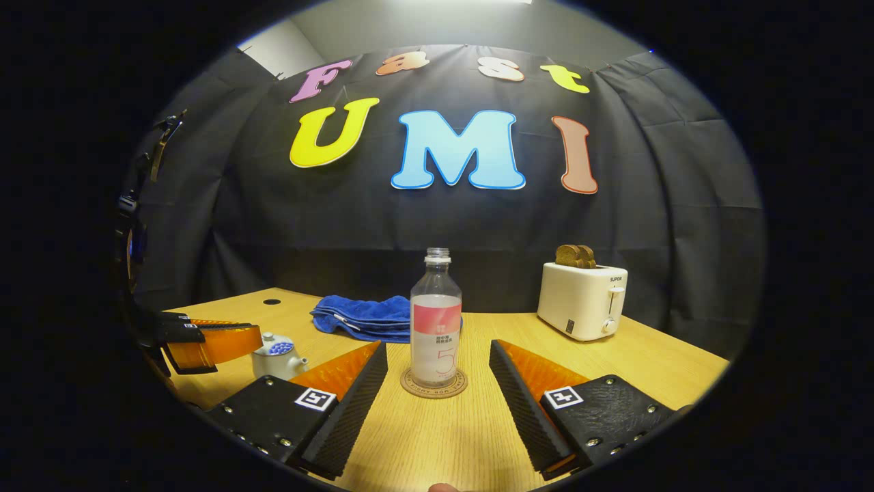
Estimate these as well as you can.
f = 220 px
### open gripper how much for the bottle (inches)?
2.2

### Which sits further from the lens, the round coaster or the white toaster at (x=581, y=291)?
white toaster

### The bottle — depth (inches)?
9.1

